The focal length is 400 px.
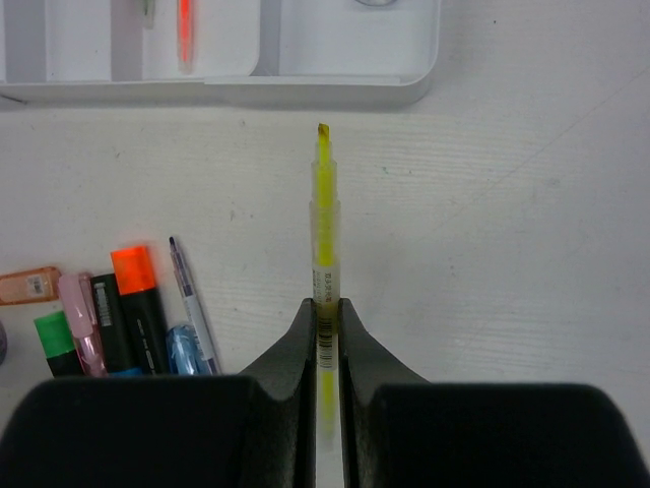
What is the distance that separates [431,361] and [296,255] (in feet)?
0.385

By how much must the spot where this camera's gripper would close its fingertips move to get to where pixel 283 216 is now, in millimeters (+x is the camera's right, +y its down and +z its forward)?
(-33, -42, 130)

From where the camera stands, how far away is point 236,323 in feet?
0.959

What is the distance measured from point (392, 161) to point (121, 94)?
19.1 cm

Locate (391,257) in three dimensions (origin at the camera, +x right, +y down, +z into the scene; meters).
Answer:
(0.039, 0.005, 0.269)

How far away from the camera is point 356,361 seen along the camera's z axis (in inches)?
3.46

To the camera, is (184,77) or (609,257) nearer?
(609,257)

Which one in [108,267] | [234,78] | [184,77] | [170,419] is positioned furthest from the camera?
[108,267]

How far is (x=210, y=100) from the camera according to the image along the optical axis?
27.6 cm

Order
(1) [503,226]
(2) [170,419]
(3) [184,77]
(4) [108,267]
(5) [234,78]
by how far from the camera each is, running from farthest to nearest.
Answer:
(4) [108,267] > (3) [184,77] > (1) [503,226] > (5) [234,78] > (2) [170,419]

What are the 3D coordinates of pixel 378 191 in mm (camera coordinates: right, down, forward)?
(30, -39, 267)

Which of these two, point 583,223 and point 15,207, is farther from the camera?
point 15,207

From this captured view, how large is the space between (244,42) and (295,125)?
0.066 m

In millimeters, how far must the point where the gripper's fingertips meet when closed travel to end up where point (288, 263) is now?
136

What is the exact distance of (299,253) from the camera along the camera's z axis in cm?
28.0

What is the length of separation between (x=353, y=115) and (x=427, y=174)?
62 mm

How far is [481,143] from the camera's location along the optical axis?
0.253 metres

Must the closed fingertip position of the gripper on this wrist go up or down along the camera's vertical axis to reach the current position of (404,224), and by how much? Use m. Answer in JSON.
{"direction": "up", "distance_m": 0.035}

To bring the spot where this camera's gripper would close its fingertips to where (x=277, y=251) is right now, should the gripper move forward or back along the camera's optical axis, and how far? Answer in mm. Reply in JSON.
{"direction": "forward", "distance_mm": 133}

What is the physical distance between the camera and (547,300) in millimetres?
254

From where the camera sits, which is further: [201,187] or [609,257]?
[201,187]

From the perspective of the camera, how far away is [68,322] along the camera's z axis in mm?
306

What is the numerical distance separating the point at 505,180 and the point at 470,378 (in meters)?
0.132

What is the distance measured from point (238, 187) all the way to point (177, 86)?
74mm

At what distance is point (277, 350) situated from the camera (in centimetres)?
9.6

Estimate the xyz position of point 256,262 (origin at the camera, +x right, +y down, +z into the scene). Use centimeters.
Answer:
(-5.5, 0.9, 28.6)

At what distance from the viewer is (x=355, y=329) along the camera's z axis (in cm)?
11.1
